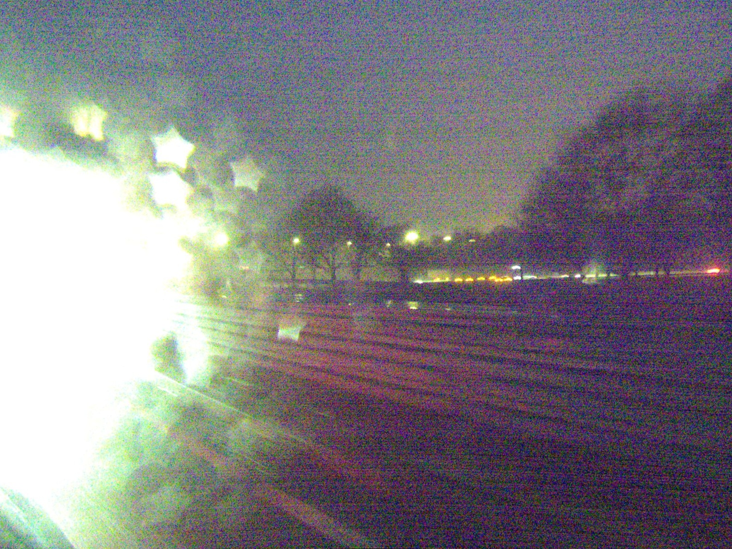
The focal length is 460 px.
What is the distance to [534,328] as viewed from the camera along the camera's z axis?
2.86 meters

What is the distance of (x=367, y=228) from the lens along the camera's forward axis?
6449cm

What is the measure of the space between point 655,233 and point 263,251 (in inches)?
1861

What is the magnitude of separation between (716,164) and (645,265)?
263 inches

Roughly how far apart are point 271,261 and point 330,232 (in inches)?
358

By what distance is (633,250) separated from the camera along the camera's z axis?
26.4 m

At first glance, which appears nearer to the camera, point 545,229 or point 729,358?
point 729,358

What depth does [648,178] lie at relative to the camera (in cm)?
2195

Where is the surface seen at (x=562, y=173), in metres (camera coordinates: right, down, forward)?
(10.89, -5.47, 24.92)

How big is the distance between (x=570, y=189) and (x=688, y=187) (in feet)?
17.9

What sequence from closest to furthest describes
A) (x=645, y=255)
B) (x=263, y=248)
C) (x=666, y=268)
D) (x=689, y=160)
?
(x=689, y=160) < (x=645, y=255) < (x=666, y=268) < (x=263, y=248)

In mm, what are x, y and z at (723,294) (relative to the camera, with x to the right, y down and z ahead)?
(10377, 564, 12954)

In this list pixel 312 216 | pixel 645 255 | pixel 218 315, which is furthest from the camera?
pixel 312 216

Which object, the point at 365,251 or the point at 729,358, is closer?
the point at 729,358

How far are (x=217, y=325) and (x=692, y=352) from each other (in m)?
5.11

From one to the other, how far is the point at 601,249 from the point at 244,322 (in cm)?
2415

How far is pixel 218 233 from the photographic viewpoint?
8086cm

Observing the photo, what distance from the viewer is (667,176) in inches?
910

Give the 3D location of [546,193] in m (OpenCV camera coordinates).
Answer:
(10.63, -4.64, 26.60)

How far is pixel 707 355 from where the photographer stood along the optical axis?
211 centimetres

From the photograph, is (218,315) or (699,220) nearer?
(218,315)

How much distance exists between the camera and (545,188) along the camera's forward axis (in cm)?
2800

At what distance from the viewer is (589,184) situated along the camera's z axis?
78.1 ft
